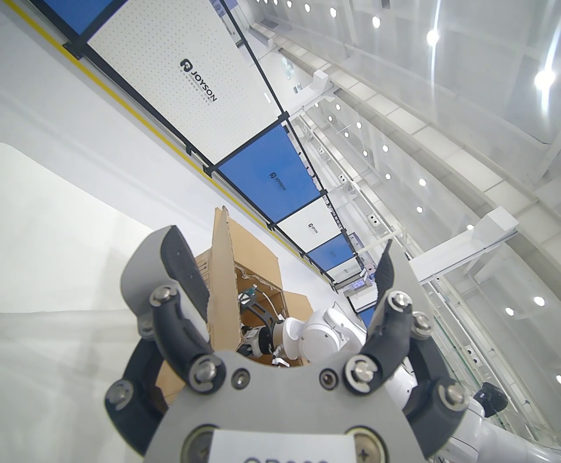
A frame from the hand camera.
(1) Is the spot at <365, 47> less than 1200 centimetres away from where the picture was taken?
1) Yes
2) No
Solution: 1
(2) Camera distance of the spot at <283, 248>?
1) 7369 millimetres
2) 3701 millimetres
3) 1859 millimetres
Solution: 2
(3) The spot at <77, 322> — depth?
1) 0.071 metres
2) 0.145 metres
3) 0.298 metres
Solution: 3
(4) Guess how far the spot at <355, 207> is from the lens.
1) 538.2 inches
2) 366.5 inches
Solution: 2
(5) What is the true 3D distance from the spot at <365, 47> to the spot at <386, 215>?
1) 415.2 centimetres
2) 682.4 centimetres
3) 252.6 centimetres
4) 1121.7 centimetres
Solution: 2
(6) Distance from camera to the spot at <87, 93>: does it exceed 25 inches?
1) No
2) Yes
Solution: 2
